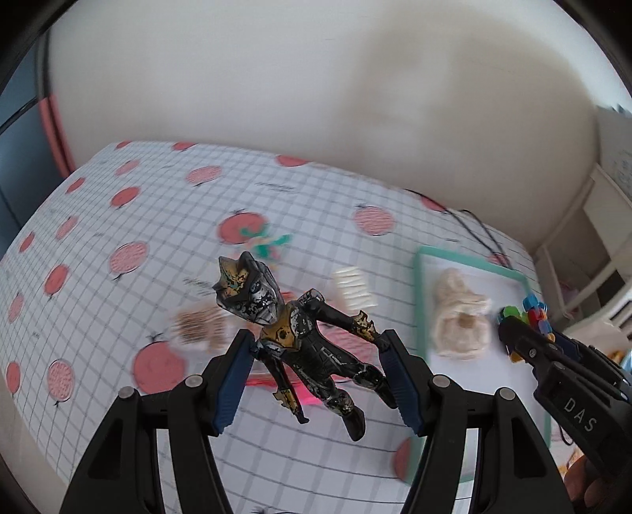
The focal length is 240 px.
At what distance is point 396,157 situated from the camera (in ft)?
1.489

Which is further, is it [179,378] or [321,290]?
[321,290]

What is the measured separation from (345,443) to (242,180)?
1.374 feet

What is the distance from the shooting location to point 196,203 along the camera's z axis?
1.160 ft

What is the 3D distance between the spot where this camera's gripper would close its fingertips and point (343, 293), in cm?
10.6

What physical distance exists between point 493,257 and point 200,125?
746mm

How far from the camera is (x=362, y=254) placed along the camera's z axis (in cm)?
32.5

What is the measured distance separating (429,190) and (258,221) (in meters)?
0.383

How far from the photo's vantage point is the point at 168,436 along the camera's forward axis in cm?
16.5

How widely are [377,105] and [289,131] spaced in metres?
0.203

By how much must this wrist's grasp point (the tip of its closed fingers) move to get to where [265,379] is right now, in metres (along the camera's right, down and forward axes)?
(-0.044, 0.060, 0.067)

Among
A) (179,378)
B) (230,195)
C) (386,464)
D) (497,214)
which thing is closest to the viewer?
(386,464)

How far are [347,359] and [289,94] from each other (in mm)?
518

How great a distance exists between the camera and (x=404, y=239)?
35.3 cm

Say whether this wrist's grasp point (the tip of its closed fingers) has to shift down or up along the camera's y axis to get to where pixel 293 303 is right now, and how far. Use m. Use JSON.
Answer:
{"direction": "up", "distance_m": 0.021}

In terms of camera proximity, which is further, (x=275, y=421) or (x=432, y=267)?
(x=432, y=267)

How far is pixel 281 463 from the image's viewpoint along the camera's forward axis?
0.557 ft

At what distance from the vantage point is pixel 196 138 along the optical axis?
538 millimetres

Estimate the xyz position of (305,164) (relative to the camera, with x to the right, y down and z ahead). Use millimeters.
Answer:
(-19, -212, 445)

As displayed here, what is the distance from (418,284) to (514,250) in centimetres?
31.5

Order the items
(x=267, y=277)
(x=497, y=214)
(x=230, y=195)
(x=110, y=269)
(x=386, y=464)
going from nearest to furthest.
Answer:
(x=267, y=277) → (x=386, y=464) → (x=110, y=269) → (x=230, y=195) → (x=497, y=214)

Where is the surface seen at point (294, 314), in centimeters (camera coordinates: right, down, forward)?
(-0.9, 1.8, 10.1)

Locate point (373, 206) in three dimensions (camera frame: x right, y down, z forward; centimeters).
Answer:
(9.8, -11.1, 39.0)

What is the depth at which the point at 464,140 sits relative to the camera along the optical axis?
1.196 feet

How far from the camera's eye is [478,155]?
1.227 ft

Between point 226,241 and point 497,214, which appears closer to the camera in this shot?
point 226,241

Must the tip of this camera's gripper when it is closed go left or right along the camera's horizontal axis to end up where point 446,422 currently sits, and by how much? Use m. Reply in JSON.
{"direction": "right", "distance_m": 0.038}
